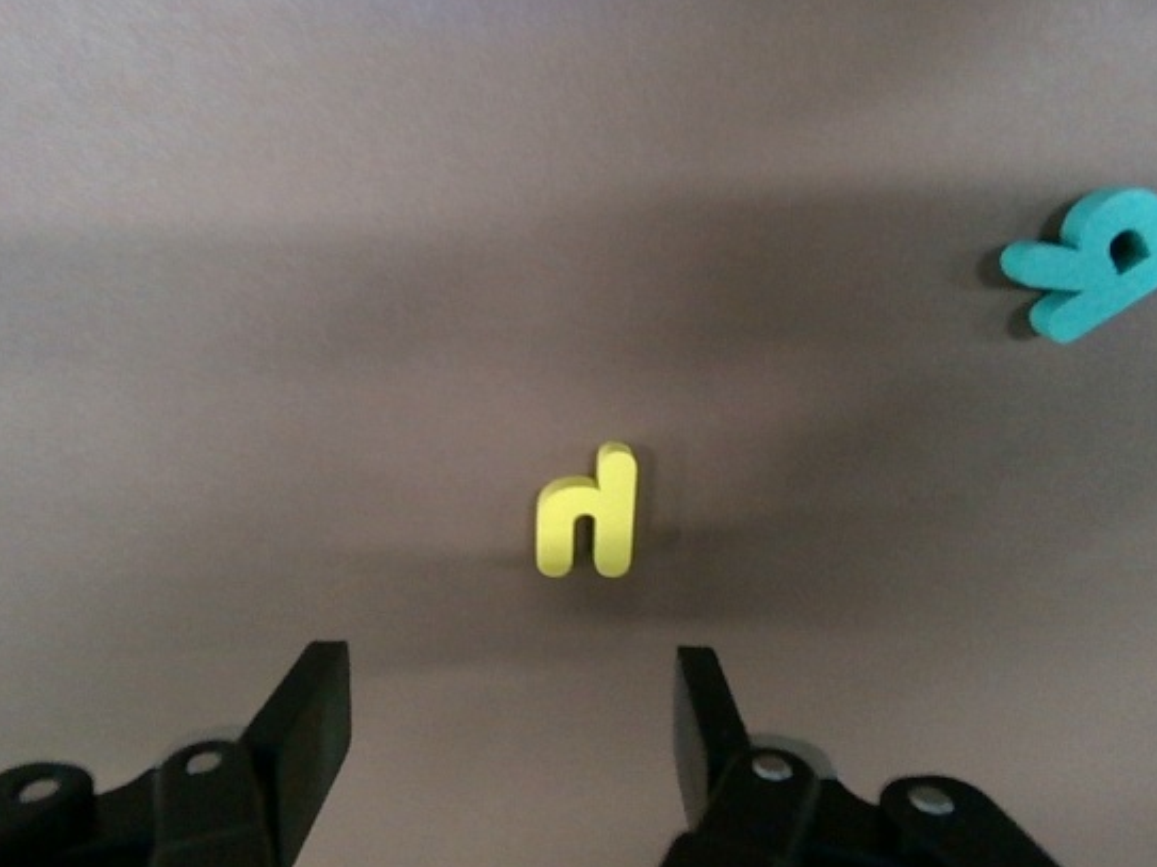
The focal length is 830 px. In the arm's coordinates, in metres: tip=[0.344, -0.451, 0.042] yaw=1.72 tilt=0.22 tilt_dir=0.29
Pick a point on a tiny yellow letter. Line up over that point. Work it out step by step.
Tiny yellow letter: pixel (591, 512)
Where the gripper would land: (516, 576)
Error right in the picture ≈ 0.019 m
Error up in the picture ≈ 0.021 m
Picture right, in the arm's axes = (cos(yaw), sin(yaw)) = (cos(1.72), sin(1.72)) = (-0.149, 0.989)
Picture up, in the arm's axes = (-sin(yaw), cos(yaw)) = (-0.989, -0.149)
Move = error right × picture right + error up × picture up = 0.019 × (-0.149, 0.989) + 0.021 × (-0.989, -0.149) = (-0.024, 0.016) m
Target = tip + move = (0.344, -0.451) + (-0.024, 0.016) = (0.320, -0.435) m
Distance to move = √((-0.024)² + 0.016²) = 0.029 m
Already lined up (within 0.02 m)? 0.029 ≥ 0.02, so no
